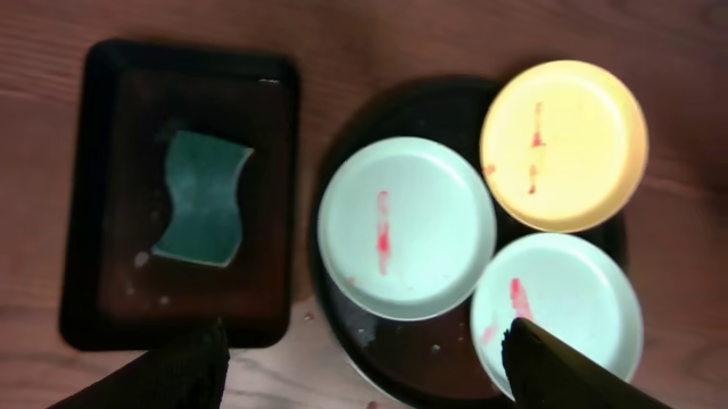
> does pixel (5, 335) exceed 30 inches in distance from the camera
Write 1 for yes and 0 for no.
0
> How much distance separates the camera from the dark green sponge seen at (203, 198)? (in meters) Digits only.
0.335
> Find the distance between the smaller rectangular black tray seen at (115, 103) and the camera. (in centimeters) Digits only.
35.1
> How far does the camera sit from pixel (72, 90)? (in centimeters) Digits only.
34.8
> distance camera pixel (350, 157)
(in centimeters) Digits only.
38.1
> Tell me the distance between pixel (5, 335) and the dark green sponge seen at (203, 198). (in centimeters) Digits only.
20.7
